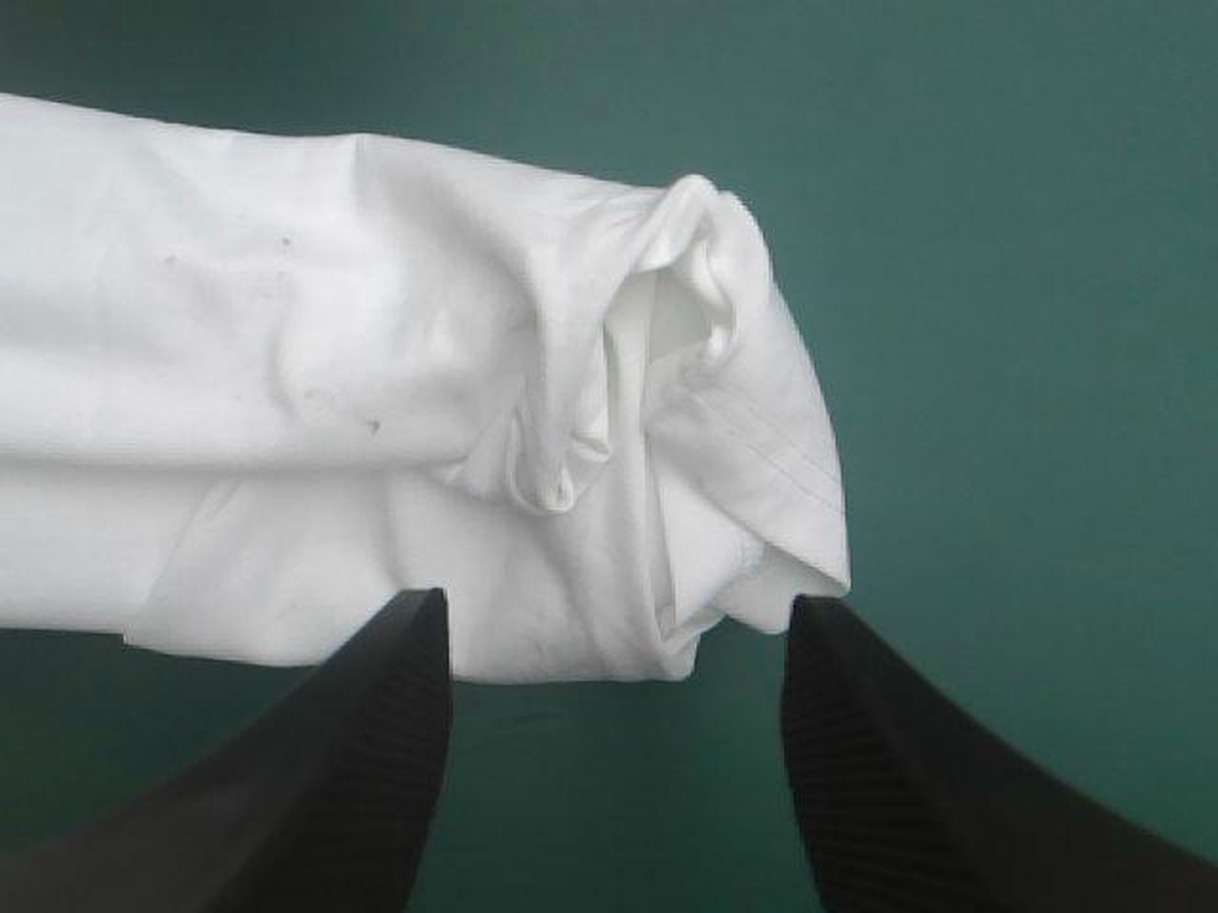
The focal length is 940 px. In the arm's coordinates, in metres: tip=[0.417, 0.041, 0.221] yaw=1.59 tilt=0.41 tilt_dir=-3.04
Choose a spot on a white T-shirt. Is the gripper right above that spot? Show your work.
White T-shirt: at (628, 470)
Going straight down, the gripper lands at: (626, 549)
Error right in the image ≈ 0.001 m
Error up in the image ≈ 0.023 m
Image right, in the arm's axes = (cos(yaw), sin(yaw)) = (cos(1.59), sin(1.59)) = (-0.019, 1.000)
Image up, in the arm's axes = (-sin(yaw), cos(yaw)) = (-1.000, -0.019)
Move = error right · image right + error up · image up = 0.001 · (-0.019, 1.000) + 0.023 · (-1.000, -0.019) = (-0.023, 0.001) m
Goal = tip + move = (0.417, 0.041) + (-0.023, 0.001) = (0.394, 0.042) m
Length of the move = √((-0.023)² + 0.001²) = 0.023 m
Lined up (within 0.02 m)? 0.023 ≥ 0.02, so no
